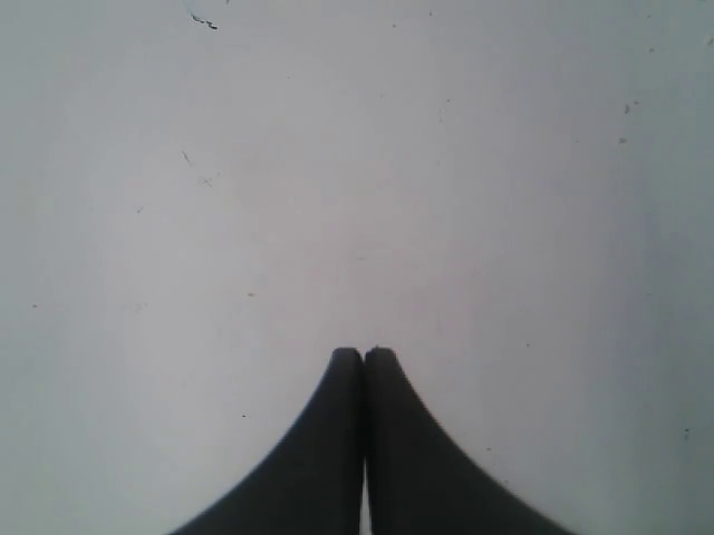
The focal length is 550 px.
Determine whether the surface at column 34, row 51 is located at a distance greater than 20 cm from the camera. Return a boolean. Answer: true
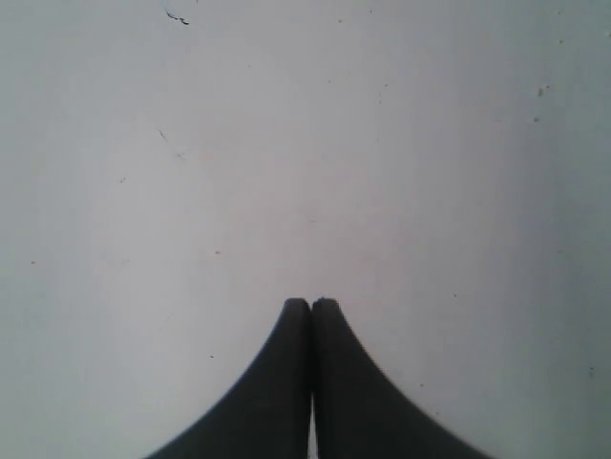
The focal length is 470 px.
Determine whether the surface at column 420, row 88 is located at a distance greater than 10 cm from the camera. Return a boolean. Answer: true
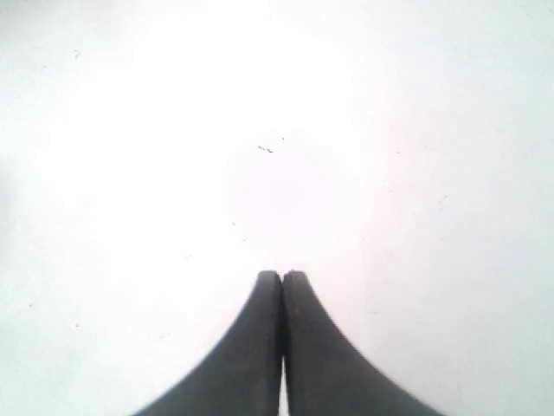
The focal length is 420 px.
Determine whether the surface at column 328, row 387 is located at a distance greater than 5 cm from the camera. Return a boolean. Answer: true
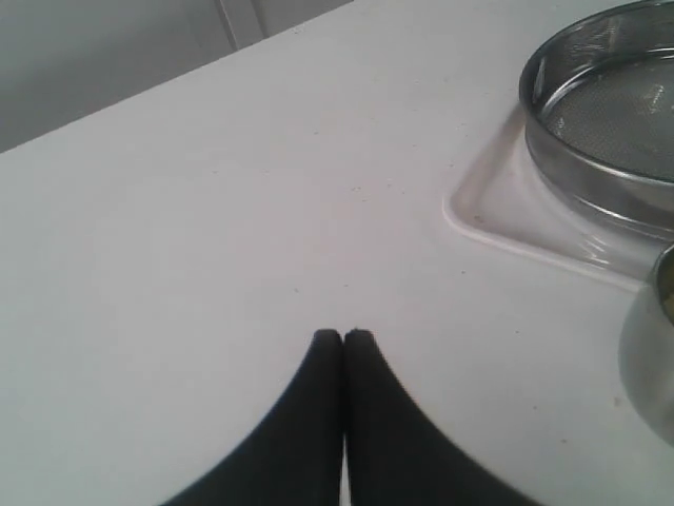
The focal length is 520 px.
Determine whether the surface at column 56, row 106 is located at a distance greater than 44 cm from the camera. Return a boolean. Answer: true
